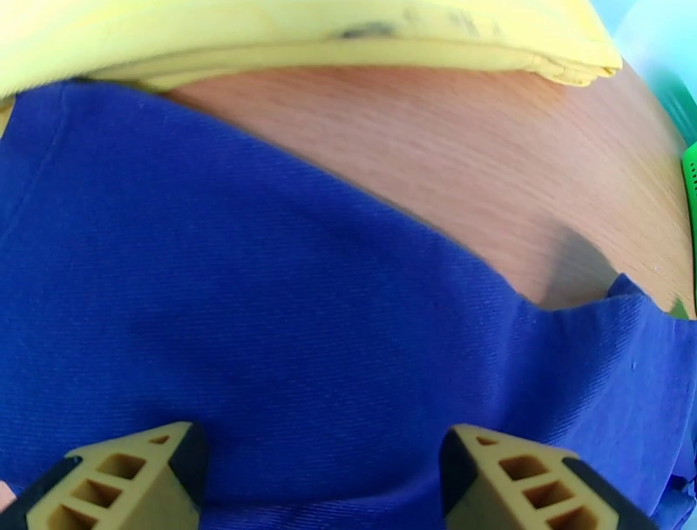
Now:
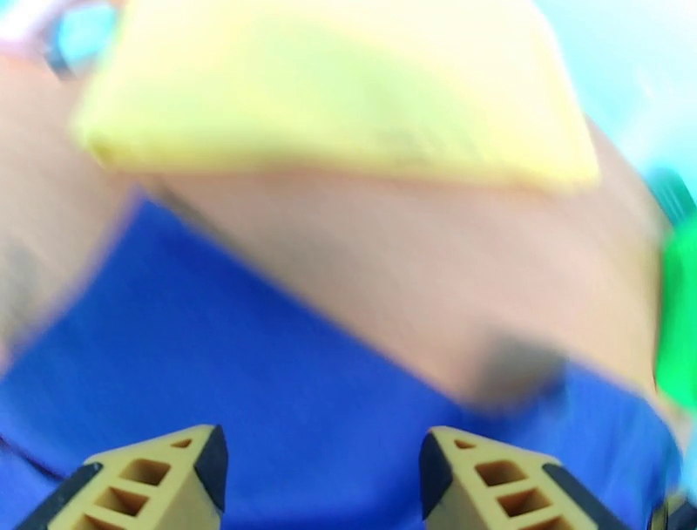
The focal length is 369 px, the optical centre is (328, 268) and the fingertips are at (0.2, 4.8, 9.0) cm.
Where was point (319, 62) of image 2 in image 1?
out of view
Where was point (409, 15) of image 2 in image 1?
out of view
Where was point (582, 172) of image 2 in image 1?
[603, 57]
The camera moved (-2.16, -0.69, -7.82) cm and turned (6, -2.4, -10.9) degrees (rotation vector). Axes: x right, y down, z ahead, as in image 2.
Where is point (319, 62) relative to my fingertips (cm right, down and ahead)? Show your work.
Same point in image 1: out of view, so can't triangulate
Depth by eye ~ 18.0 cm
Right of the camera ~ -0.5 cm
Down from the camera ~ -11.4 cm
From the fingertips = (right, down, depth) - fingertips = (-0.5, -11.4, 18.0) - (0.2, 4.8, 9.0) = (-0.7, -16.2, 9.0) cm
Would closing now pinch that exact spot? no
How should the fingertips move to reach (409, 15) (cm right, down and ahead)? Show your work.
Same point in image 1: out of view, so can't triangulate
Depth by eye ~ 20.1 cm
Right of the camera ~ 5.6 cm
Down from the camera ~ -17.4 cm
From the fingertips = (right, down, depth) - fingertips = (5.6, -17.4, 20.1) - (0.2, 4.8, 9.0) = (5.4, -22.2, 11.1) cm
Would closing now pinch that exact spot? no
